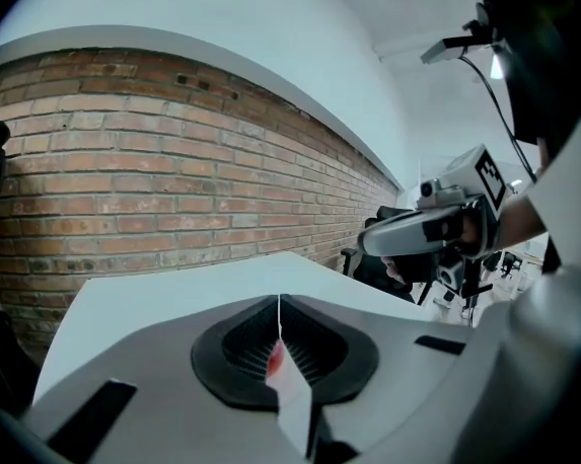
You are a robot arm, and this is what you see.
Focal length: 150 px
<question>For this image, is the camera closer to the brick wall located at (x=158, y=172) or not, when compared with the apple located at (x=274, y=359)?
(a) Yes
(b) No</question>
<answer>b</answer>
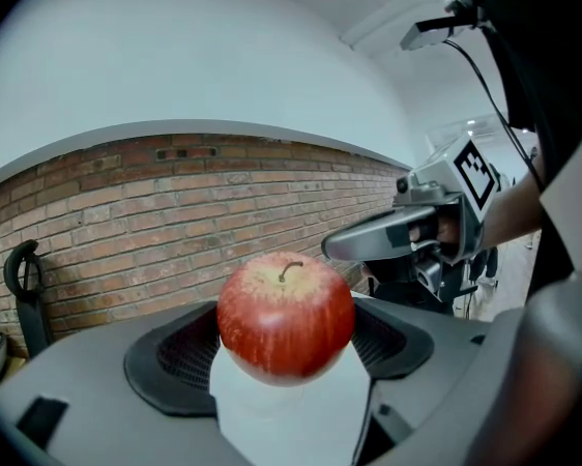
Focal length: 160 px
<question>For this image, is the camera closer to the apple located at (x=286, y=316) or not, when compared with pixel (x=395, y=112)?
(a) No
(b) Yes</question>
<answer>b</answer>
